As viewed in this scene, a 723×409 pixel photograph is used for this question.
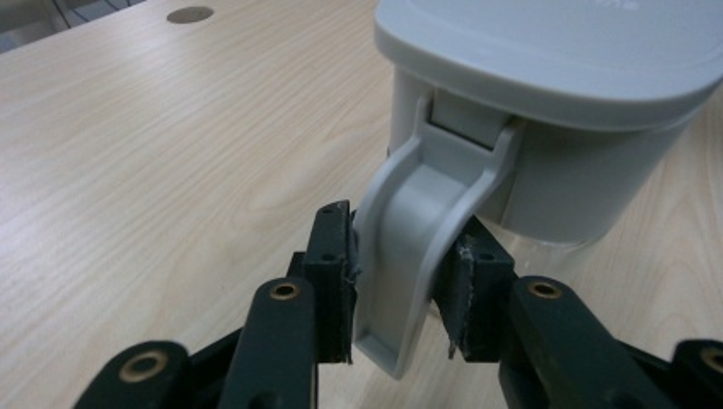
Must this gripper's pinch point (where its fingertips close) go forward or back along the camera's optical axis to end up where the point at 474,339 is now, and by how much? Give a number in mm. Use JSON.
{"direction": "back", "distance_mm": 35}

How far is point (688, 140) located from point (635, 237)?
106 mm

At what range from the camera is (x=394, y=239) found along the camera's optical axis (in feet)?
0.30

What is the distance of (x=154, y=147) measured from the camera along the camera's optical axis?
0.24 metres

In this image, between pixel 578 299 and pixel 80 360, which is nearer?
pixel 578 299

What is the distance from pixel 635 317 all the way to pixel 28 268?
0.28 m

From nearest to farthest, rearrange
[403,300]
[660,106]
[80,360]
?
1. [660,106]
2. [403,300]
3. [80,360]

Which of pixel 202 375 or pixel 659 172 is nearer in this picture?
pixel 202 375

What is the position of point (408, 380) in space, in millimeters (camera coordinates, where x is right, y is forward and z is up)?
(18, 140, -67)

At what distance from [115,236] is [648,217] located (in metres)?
0.28

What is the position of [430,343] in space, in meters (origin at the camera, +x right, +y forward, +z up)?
(0.028, 0.149, -0.056)

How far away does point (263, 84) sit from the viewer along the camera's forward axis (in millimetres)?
291

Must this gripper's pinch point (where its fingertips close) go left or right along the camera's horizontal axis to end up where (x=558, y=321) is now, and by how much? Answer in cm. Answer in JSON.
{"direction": "right", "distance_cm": 2.3}

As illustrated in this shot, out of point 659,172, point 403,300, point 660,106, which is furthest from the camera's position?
point 659,172

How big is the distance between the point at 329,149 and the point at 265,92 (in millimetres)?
88

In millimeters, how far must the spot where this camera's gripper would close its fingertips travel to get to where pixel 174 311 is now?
110

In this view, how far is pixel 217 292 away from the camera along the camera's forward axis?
0.17m

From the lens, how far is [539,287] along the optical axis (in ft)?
0.23

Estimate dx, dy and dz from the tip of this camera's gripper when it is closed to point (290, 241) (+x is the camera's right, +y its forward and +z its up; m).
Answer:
(-0.045, 0.072, -0.011)

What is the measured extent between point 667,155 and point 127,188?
325mm

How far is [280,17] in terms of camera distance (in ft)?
1.25

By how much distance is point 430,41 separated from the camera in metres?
0.07

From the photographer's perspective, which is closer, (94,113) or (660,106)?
(660,106)

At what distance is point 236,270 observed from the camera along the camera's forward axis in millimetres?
175

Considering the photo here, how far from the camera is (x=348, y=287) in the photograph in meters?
0.08

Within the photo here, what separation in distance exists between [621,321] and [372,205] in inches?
5.28

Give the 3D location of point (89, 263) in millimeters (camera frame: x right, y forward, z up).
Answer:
(-132, 178, -28)
